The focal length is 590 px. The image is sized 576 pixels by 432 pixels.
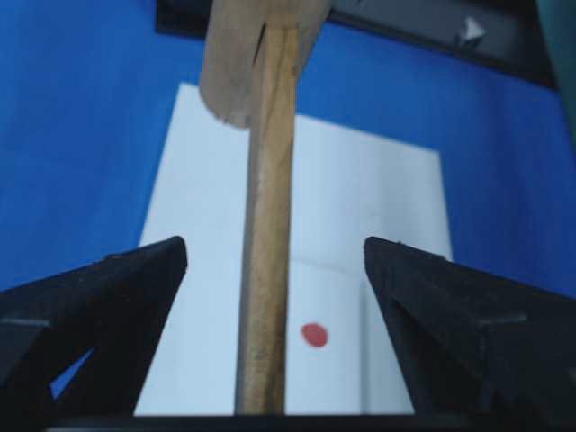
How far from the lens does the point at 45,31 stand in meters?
0.448

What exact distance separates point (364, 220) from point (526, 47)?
0.286m

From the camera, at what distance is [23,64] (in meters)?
0.424

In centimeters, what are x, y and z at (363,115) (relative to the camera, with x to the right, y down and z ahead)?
(6.6, -9.1, 48.9)

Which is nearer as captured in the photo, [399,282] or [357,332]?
[399,282]

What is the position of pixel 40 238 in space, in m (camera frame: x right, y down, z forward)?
(-0.148, 0.008, 0.354)

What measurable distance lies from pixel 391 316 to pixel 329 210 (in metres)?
0.284

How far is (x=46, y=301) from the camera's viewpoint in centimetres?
9.4

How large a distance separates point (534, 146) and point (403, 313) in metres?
0.453

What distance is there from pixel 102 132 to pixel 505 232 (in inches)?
12.46

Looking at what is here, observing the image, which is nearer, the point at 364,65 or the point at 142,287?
the point at 142,287

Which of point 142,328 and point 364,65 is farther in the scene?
point 364,65

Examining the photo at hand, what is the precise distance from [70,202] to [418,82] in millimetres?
324

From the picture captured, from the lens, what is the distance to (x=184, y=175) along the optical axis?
40.3 centimetres

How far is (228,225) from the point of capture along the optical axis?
15.45 inches

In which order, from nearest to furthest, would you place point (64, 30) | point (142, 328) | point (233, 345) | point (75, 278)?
point (75, 278) < point (142, 328) < point (233, 345) < point (64, 30)

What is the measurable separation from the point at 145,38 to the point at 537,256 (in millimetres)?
358

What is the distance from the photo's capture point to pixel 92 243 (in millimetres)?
361

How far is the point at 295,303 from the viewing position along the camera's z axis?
13.90 inches

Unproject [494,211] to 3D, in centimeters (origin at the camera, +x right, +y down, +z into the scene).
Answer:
(17.0, -1.0, 47.4)

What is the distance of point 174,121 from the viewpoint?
16.61 inches

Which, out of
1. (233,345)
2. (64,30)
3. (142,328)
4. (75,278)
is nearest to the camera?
(75,278)

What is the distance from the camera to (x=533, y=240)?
1.542ft
